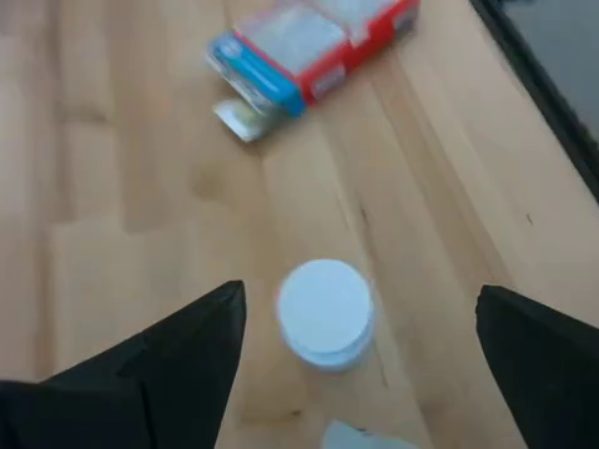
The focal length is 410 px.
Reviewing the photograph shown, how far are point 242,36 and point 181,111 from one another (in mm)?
73

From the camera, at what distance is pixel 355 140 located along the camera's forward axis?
0.959 ft

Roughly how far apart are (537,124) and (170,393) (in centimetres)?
31.0

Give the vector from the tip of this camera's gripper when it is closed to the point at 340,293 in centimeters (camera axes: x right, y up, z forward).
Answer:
(0.1, -1.0, 7.0)

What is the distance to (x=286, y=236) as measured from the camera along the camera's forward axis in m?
0.27

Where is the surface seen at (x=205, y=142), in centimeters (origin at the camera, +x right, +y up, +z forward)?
(-6.9, 6.0, 30.2)

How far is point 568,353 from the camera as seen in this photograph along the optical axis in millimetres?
68

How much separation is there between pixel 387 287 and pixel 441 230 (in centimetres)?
5.4

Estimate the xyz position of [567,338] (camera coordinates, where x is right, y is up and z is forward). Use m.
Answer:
(0.048, -0.021, 0.069)

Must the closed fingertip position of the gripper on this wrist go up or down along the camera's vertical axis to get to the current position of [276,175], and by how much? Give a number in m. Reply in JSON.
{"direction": "up", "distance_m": 0.055}

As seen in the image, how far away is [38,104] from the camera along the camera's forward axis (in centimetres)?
33.1

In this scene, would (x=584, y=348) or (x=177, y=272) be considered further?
(x=177, y=272)

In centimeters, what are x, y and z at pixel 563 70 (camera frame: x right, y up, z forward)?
(19.7, 11.5, 28.9)

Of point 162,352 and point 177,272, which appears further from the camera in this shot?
point 177,272

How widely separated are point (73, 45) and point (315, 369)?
1.105 ft

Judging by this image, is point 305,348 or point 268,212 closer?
point 305,348

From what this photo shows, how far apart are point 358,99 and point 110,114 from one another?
0.19m

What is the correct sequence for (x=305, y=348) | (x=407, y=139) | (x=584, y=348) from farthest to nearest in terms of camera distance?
(x=407, y=139)
(x=305, y=348)
(x=584, y=348)

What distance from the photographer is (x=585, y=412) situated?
6.4 centimetres

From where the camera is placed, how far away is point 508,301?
88mm

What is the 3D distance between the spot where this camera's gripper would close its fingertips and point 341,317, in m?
0.07

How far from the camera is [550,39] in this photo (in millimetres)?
305

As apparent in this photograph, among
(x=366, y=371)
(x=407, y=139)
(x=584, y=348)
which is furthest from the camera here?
(x=407, y=139)

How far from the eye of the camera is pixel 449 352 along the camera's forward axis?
22.6 cm

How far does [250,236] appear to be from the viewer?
0.27 meters

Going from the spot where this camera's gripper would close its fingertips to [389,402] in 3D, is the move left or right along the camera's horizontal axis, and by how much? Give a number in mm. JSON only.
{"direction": "right", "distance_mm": 33}

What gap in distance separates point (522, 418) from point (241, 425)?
0.17 meters
